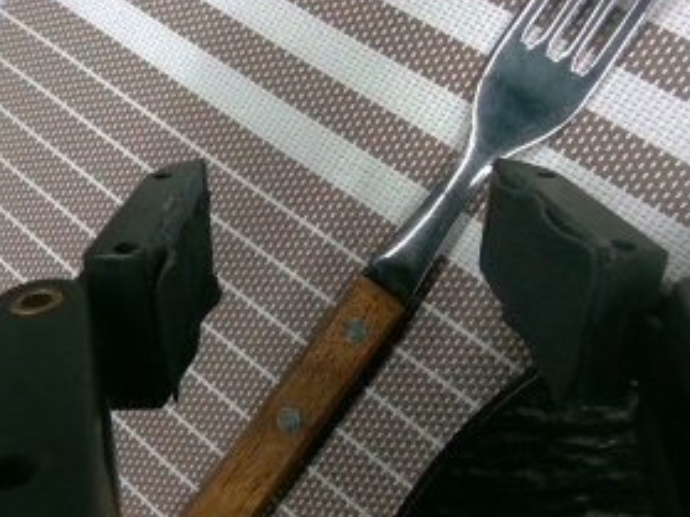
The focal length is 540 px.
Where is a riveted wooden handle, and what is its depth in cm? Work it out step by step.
Position in the image: (263, 456)
Edges: (273, 393), (321, 428)
Size in the image = √((321 − 273)² + (428 − 393)²) = 59 px
Physical size ≈ 1.4 cm
Distance from the camera = focal length × physical size ÷ size in the image = 540 × 1.4 ÷ 59 = 12.8 cm
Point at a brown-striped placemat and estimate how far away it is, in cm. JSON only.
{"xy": [263, 48], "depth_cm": 14.3}
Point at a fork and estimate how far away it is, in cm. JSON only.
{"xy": [545, 65], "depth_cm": 12.3}
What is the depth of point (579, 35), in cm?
12.1
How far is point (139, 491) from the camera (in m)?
0.15
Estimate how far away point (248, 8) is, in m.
0.14
